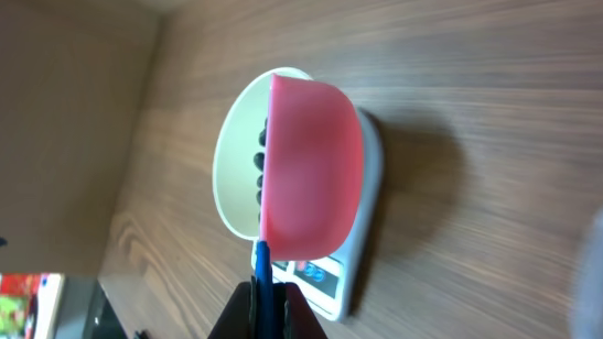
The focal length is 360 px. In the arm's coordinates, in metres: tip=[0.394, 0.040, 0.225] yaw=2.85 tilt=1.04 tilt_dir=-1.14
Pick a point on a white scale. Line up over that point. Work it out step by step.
White scale: at (323, 275)
Spot straight below the gripper: (528, 282)
Error right in the image ≈ -0.173 m
Error up in the image ≈ 0.003 m
Image right, in the arm's axes = (cos(yaw), sin(yaw)) = (cos(2.85), sin(2.85)) = (-0.958, 0.287)
Image up, in the arm's axes = (-sin(yaw), cos(yaw)) = (-0.287, -0.958)
Move = error right · image right + error up · image up = -0.173 · (-0.958, 0.287) + 0.003 · (-0.287, -0.958) = (0.165, -0.053) m
New position = tip + move = (0.394, 0.040) + (0.165, -0.053) = (0.559, -0.013) m
Length of the move = √(0.165² + (-0.053)²) = 0.173 m
Lined up to begin with (within 0.02 m)? 0.173 ≥ 0.02, so no
